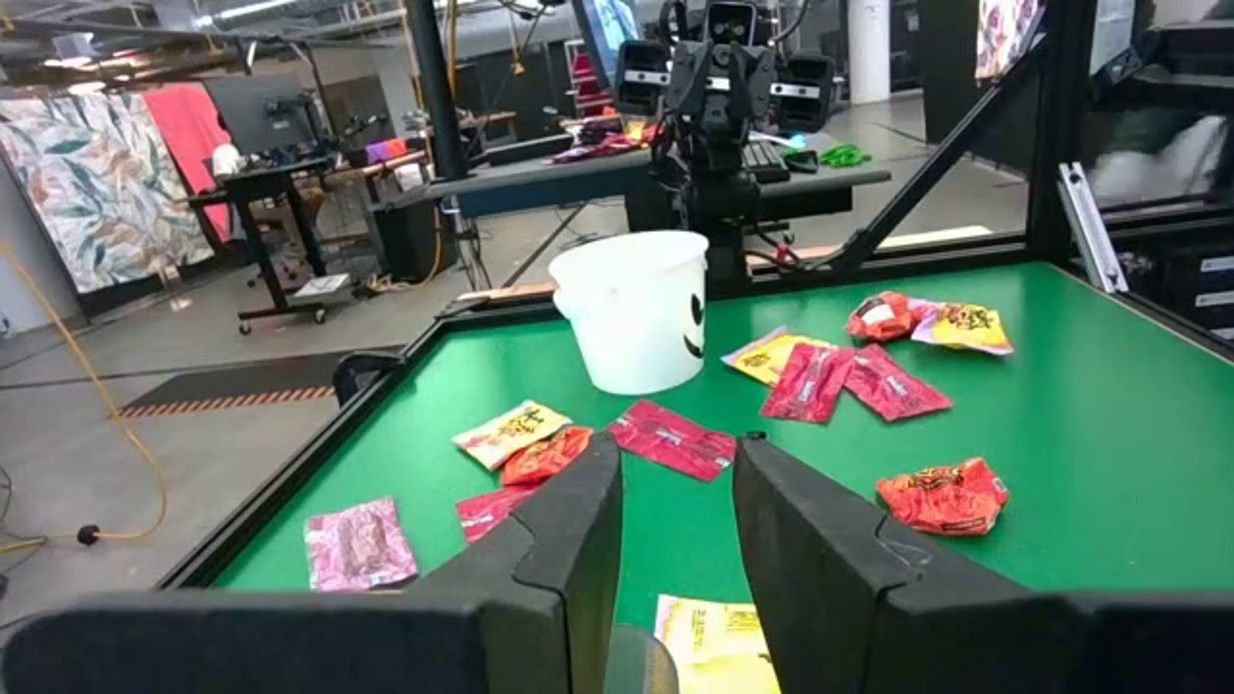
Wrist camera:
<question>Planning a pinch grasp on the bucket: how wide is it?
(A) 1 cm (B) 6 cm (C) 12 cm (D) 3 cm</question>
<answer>C</answer>
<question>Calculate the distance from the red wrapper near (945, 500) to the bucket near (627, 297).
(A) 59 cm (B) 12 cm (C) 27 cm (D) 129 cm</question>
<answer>C</answer>
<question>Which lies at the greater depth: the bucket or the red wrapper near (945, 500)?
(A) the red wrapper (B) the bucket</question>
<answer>B</answer>
